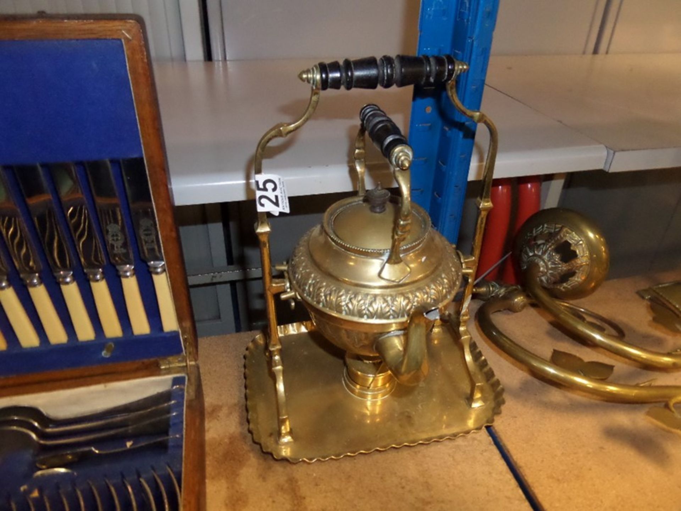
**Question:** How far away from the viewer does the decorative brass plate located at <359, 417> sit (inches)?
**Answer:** It's 29.1 in away.

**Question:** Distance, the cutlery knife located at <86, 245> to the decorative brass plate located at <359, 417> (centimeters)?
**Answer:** 31.1 cm

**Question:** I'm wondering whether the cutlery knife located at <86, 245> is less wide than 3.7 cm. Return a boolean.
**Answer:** True

